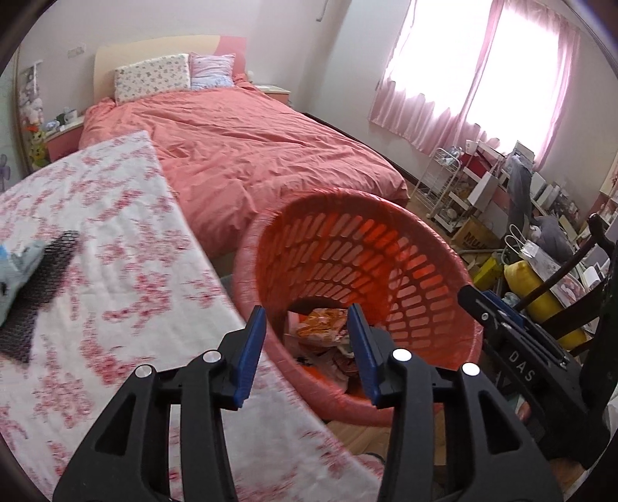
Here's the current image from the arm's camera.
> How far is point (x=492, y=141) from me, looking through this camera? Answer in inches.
56.0
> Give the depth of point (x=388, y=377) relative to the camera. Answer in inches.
2.7
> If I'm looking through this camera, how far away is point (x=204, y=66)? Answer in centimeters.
150.0
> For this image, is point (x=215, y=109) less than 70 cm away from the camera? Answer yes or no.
No
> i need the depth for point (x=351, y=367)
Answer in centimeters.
35.6
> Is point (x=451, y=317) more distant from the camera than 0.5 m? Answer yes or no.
No
